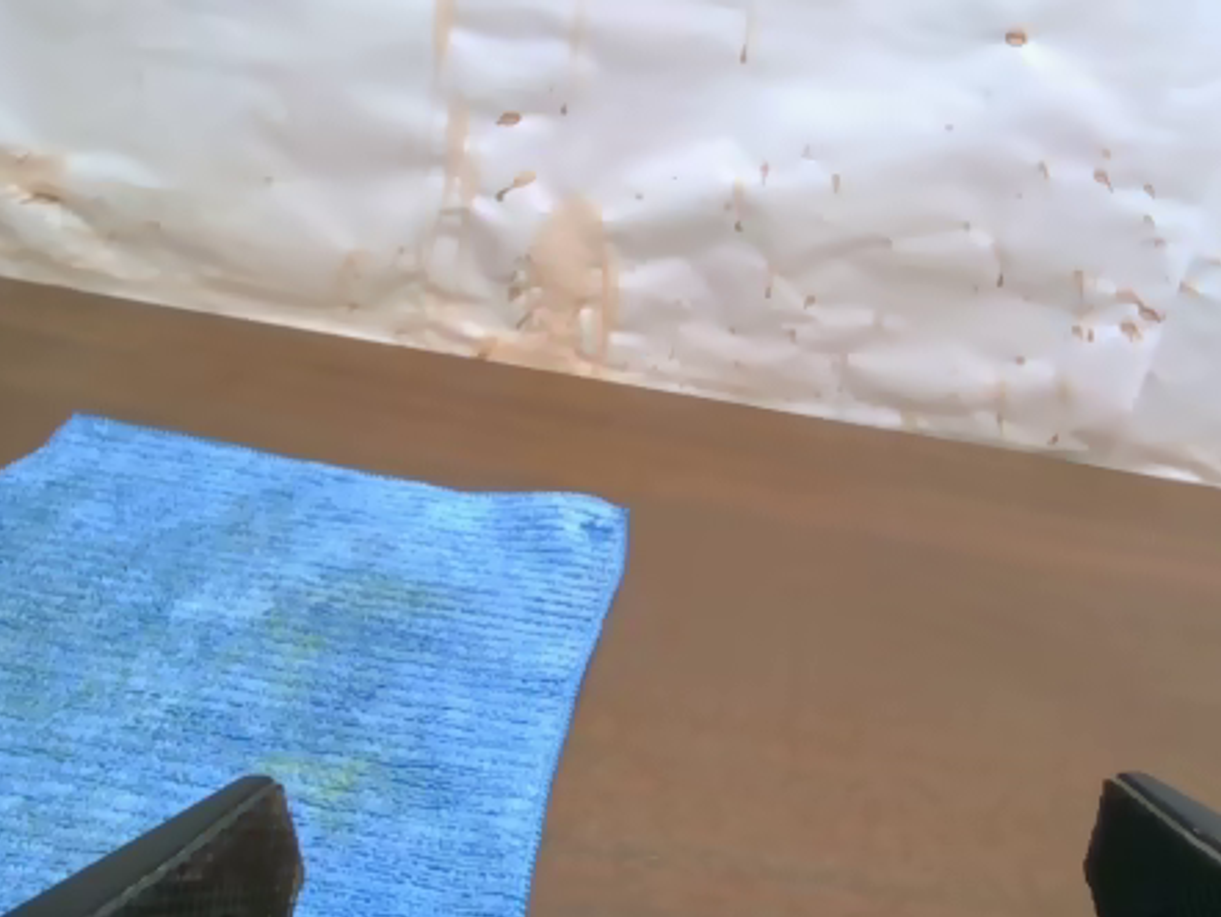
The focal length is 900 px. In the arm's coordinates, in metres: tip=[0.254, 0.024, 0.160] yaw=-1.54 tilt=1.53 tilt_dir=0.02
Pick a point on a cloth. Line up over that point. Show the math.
Cloth: at (183, 611)
Spot straight below the gripper: below the image
Error right in the image ≈ -0.187 m
Error up in the image ≈ 0.214 m
Image right, in the arm's axes = (cos(yaw), sin(yaw)) = (cos(-1.54), sin(-1.54)) = (0.031, -1.000)
Image up, in the arm's axes = (-sin(yaw), cos(yaw)) = (1.000, 0.031)
Move = error right × image right + error up × image up = -0.187 × (0.031, -1.000) + 0.214 × (1.000, 0.031) = (0.208, 0.194) m
Target = tip + move = (0.254, 0.024) + (0.208, 0.194) = (0.462, 0.218) m
Distance to move = √(0.208² + 0.194²) = 0.284 m
Lined up already (within 0.02 m)? 0.284 ≥ 0.02, so no
